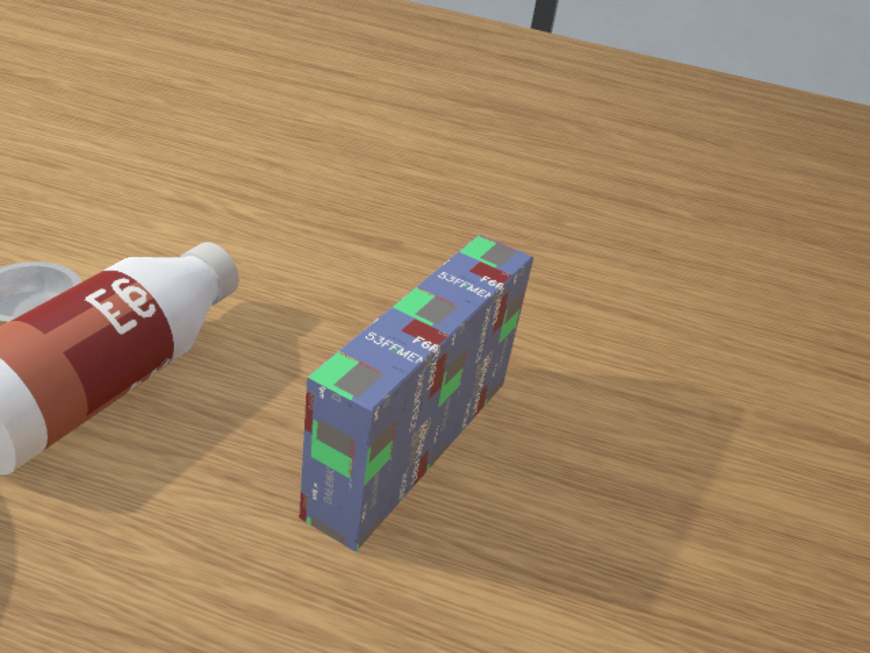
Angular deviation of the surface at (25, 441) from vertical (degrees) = 1
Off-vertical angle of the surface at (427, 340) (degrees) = 90
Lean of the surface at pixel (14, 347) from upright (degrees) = 81
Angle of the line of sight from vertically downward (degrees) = 53
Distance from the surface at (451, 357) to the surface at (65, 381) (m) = 0.158
